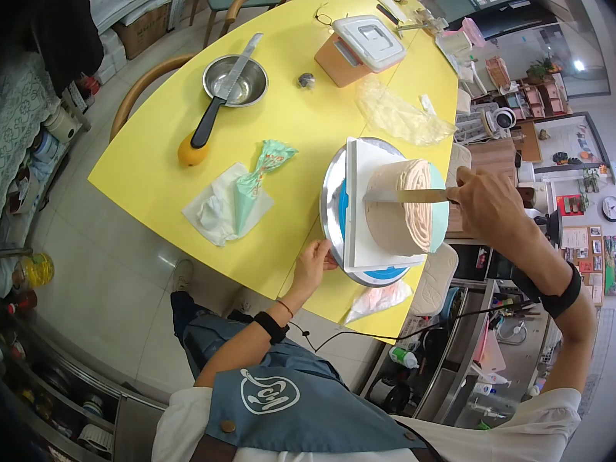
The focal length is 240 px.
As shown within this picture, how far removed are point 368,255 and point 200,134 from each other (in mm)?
402

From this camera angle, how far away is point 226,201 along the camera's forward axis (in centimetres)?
45.1

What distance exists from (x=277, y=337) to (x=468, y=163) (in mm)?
1241

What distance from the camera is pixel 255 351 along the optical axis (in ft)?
1.059

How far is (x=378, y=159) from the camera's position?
493mm

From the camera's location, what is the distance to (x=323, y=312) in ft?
1.949

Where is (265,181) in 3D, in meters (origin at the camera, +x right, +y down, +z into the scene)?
(-0.095, -0.112, 0.518)

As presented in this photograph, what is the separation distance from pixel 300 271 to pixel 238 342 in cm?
16.3

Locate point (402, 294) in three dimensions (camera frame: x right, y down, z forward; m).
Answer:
(0.302, 0.206, 0.701)

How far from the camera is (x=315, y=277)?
395mm

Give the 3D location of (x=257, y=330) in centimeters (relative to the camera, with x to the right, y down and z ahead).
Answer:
(-7.9, 15.2, 33.4)

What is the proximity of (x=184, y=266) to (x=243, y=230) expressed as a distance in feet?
2.288

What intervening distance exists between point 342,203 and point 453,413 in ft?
6.079

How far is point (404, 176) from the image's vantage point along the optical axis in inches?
15.68

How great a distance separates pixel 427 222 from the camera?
41.5 cm

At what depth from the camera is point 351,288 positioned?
24.15 inches

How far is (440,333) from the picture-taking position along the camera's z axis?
1377 millimetres
